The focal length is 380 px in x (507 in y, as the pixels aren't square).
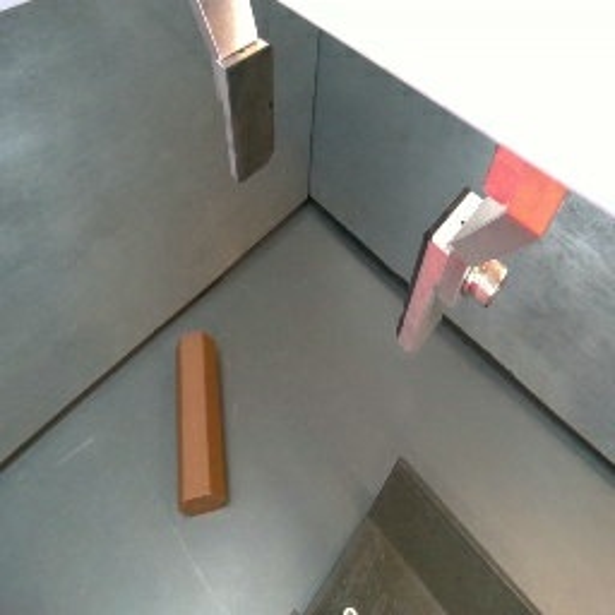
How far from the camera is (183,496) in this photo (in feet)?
0.804

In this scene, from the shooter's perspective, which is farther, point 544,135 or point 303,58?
point 303,58

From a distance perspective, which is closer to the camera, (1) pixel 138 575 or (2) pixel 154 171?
(1) pixel 138 575

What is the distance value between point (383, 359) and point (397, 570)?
0.413ft

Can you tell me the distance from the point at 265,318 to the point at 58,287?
166 millimetres

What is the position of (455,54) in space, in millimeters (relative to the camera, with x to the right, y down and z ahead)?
(29, -37, 71)

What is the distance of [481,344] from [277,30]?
0.981ft

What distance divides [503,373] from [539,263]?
0.074 m

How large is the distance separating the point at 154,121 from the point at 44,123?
0.081 metres

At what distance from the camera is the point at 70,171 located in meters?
0.290

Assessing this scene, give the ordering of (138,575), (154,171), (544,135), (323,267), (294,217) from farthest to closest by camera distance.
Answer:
(294,217) > (323,267) > (154,171) > (138,575) > (544,135)

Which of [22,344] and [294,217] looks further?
[294,217]

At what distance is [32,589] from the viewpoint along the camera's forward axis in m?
0.246

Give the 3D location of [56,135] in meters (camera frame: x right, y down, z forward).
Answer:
(-0.186, -0.100, 0.285)

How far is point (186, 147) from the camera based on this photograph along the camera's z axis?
13.17 inches

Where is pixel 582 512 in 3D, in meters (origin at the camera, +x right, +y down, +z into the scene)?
(0.203, 0.109, 0.268)

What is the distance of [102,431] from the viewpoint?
0.295m

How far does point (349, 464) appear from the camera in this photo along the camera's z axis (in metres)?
0.284

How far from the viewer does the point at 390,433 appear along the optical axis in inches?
11.61

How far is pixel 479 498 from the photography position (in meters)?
0.272

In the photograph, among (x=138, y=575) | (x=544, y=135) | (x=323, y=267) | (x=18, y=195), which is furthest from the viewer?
(x=323, y=267)

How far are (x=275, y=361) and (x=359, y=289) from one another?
0.321 feet

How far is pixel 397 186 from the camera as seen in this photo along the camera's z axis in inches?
14.08
